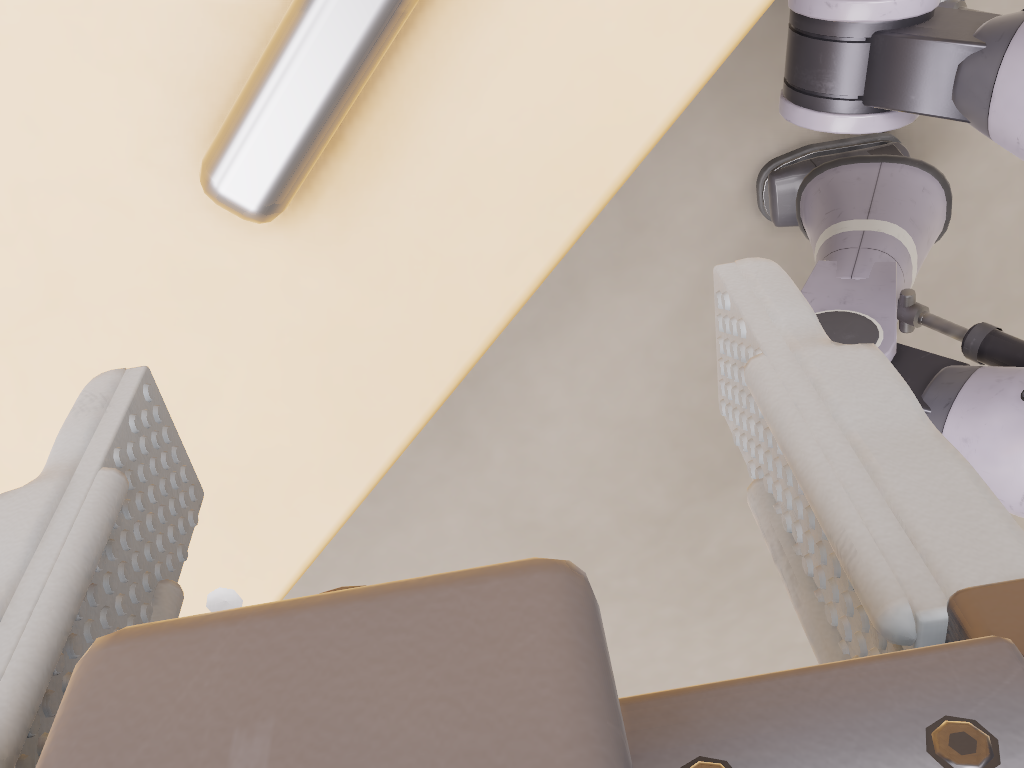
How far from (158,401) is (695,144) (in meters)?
1.134

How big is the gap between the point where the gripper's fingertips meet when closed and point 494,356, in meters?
1.206

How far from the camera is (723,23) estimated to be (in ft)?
1.156

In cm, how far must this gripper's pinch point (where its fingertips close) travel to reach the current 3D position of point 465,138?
23.2

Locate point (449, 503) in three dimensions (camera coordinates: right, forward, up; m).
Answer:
(-0.101, 1.519, -0.194)

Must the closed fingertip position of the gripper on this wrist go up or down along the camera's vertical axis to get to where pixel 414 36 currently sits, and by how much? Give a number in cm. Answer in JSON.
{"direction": "up", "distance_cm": 12.8}

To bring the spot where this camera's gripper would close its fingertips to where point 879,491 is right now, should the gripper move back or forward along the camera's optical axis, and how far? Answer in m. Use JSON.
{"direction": "back", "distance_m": 0.057}

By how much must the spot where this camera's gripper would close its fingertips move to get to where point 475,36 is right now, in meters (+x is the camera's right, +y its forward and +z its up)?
(-0.002, 0.189, 0.129)

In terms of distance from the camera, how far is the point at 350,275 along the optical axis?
1.310 feet

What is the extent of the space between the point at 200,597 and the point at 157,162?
24.4 cm

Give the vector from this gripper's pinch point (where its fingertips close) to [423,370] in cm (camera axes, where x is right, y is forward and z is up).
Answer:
(-2.9, 27.2, 0.6)

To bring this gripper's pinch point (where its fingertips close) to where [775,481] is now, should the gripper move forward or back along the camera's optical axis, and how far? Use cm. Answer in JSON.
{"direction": "back", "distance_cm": 2.7}

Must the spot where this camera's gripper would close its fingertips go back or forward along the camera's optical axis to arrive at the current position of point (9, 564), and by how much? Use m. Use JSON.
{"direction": "back", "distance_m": 0.045}

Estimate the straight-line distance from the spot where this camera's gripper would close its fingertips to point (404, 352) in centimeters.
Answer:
26.9

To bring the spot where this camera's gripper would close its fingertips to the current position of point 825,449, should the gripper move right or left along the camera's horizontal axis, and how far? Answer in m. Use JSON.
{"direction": "right", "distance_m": 0.047}

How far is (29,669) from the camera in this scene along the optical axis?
0.100 metres

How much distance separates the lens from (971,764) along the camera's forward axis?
63mm

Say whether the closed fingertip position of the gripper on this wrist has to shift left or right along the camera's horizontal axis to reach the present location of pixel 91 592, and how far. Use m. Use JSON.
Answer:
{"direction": "left", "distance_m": 0.042}

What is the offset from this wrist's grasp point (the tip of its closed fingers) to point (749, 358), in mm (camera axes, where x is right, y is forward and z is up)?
(45, -26, 4)

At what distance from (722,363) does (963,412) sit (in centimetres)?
72.2
